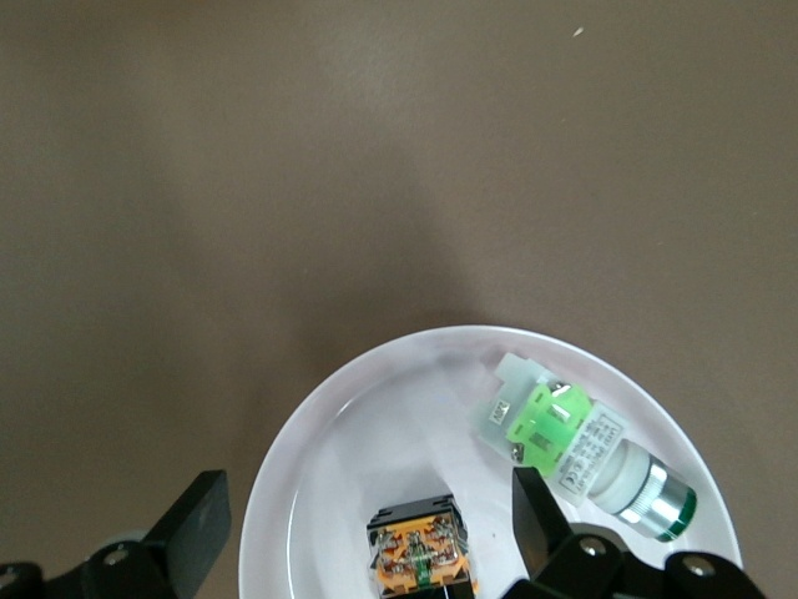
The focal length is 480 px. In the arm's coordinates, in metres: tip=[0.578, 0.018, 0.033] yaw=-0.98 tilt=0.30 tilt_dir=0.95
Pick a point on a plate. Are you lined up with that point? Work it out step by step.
Plate: pixel (380, 437)
Spot straight below the gripper: (385, 458)
Error right in the image ≈ -0.002 m
Error up in the image ≈ 0.008 m
Image right, in the arm's axes = (cos(yaw), sin(yaw)) = (cos(-0.98), sin(-0.98)) = (0.557, -0.830)
Image up, in the arm's axes = (-sin(yaw), cos(yaw)) = (0.830, 0.557)
Move = error right · image right + error up · image up = -0.002 · (0.557, -0.830) + 0.008 · (0.830, 0.557) = (0.006, 0.006) m
New position = tip + move = (0.578, 0.018) + (0.006, 0.006) = (0.584, 0.024) m
Length of the move = √(0.006² + 0.006²) = 0.008 m
Lined up (within 0.02 m)? 0.008 < 0.02, so yes
